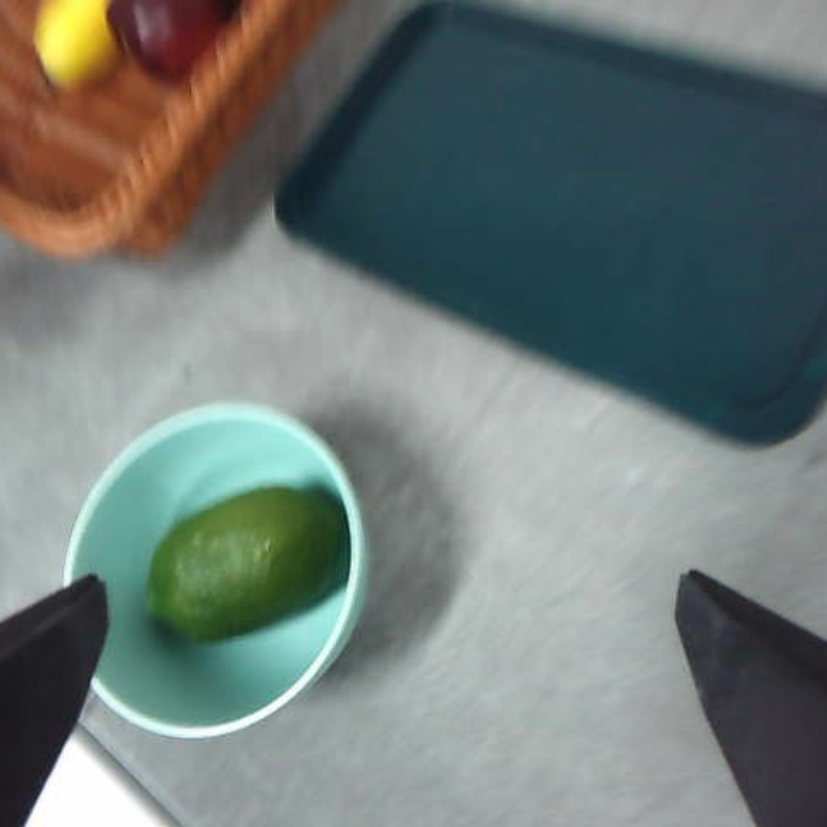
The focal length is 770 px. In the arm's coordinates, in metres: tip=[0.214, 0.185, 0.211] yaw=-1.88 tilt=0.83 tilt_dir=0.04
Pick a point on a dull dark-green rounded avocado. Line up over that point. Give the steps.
Dull dark-green rounded avocado: pixel (248, 559)
Spot straight below the gripper: (567, 678)
Offset right in the image: about -0.106 m
Offset up in the image: about 0.040 m
Image right, in the arm's axes = (cos(yaw), sin(yaw)) = (cos(-1.88), sin(-1.88)) = (-0.304, -0.953)
Image up, in the arm's axes = (-sin(yaw), cos(yaw)) = (0.953, -0.304)
Move = offset right * image right + offset up * image up = -0.106 * (-0.304, -0.953) + 0.040 * (0.953, -0.304) = (0.070, 0.089) m
Target = tip + move = (0.214, 0.185) + (0.070, 0.089) = (0.284, 0.274) m
Distance to move = sqrt(0.070^2 + 0.089^2) = 0.113 m
Already lined up (within 0.02 m)? 0.113 >= 0.02, so no
